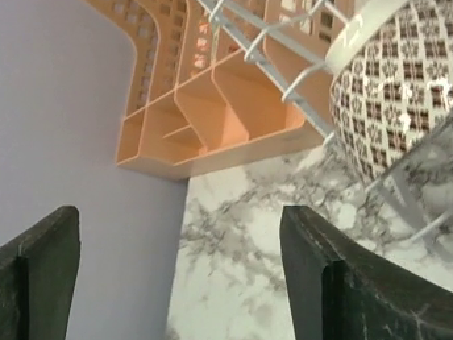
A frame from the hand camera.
Is more or less of the brown patterned bowl at (422, 49) found on the photo's right half than on its left half?
=> more
If the brown patterned bowl at (422, 49) were pushed sideways toward the image's nearest edge, would it go left or right?
=> right
